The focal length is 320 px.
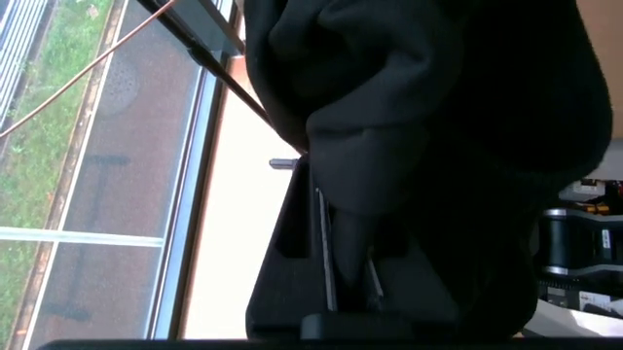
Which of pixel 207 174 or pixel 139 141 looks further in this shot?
pixel 207 174

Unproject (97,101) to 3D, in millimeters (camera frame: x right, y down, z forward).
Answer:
(-693, -248, 1026)

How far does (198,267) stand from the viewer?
1.410m

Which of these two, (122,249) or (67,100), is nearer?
(67,100)

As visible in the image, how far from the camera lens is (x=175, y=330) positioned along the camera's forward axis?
1.352 meters

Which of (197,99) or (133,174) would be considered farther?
(197,99)

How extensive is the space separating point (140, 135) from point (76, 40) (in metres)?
0.375

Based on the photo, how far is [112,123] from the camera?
42.63 inches

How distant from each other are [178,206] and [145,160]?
29.0cm

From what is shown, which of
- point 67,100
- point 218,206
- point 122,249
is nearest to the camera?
point 67,100

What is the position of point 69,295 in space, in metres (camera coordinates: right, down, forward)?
(-0.754, 0.370, 0.984)

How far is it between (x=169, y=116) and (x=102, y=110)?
320 millimetres

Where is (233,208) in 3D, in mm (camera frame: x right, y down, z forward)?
(-343, 141, 1419)

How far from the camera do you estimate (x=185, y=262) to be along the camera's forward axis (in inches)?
54.88

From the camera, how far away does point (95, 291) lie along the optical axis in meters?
1.075

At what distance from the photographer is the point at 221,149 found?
4.976 feet

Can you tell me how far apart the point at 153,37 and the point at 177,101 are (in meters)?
0.272

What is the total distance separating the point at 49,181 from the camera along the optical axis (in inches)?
35.40

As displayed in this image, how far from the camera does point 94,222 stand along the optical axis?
3.449ft

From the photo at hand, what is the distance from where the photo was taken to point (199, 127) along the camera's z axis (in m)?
1.501

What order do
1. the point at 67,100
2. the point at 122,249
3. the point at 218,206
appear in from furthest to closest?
the point at 218,206 → the point at 122,249 → the point at 67,100

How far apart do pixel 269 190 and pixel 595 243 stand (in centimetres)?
107.7

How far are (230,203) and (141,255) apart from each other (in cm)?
40.6
